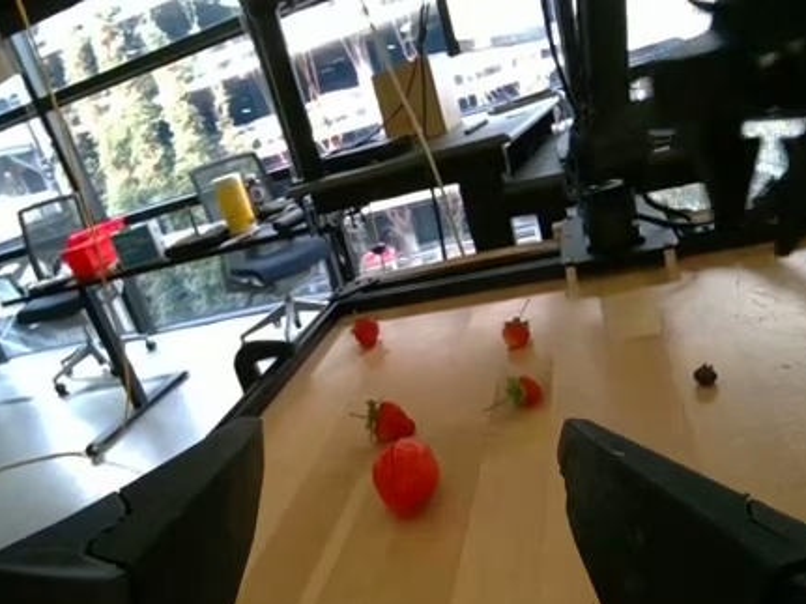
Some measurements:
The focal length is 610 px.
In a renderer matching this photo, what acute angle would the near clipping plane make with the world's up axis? 18 degrees.
